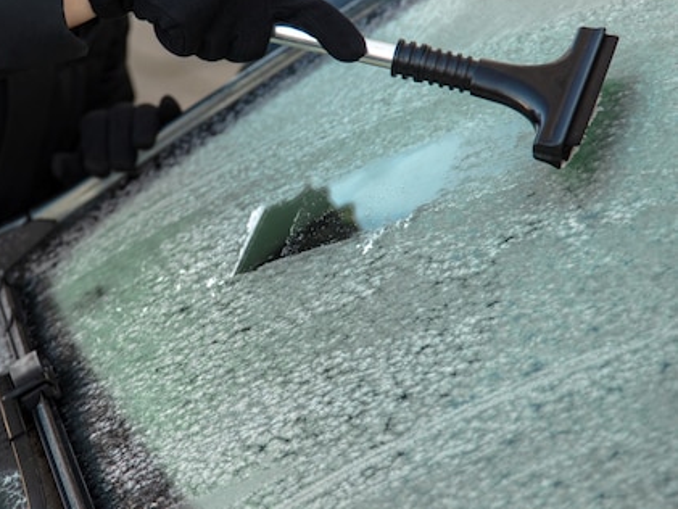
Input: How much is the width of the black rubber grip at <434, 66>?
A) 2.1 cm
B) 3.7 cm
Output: A) 2.1 cm
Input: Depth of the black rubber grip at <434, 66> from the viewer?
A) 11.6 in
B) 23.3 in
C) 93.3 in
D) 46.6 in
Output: D) 46.6 in
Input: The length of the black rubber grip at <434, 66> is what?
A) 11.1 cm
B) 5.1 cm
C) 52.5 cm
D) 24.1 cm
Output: B) 5.1 cm
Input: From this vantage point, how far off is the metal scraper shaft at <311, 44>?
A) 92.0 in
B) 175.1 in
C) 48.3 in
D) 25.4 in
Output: C) 48.3 in
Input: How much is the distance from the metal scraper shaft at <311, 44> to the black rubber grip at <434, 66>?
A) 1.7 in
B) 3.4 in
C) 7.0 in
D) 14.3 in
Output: B) 3.4 in
